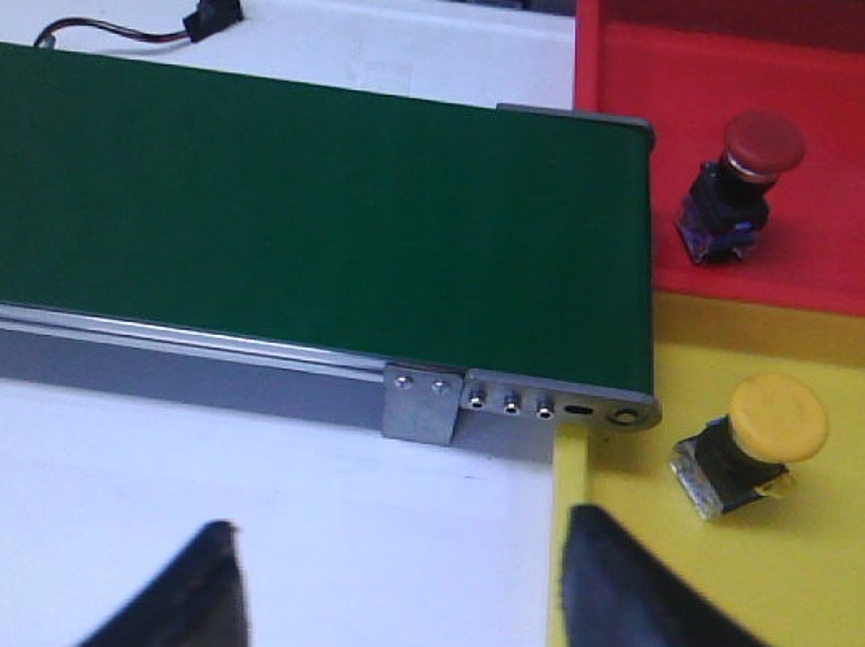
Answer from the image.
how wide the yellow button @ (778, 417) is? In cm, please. Approximately 3.7 centimetres.
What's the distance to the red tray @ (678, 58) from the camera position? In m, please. Approximately 0.522 metres.
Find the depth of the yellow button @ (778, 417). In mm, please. Approximately 315 millimetres.
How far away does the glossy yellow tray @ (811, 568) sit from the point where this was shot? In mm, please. Approximately 359 millimetres.
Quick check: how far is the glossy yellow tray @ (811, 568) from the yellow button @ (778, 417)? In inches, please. Approximately 3.6 inches.
